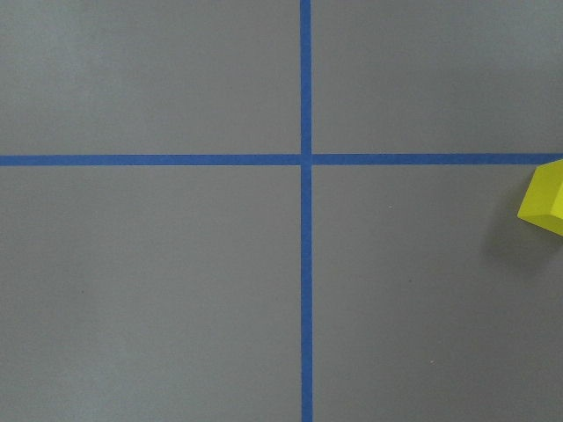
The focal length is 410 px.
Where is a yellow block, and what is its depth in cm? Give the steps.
Pixel: (544, 199)
Edge pixels: (540, 165), (540, 227)
Size in pixels = 227 - 165 = 62 px
Real size ≈ 5.3 cm
Depth = focal length × real size / size in pixels = 410 × 5.3 / 62 = 35.0 cm
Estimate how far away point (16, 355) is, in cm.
38.1
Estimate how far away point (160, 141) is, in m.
0.380
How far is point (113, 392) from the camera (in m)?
0.374
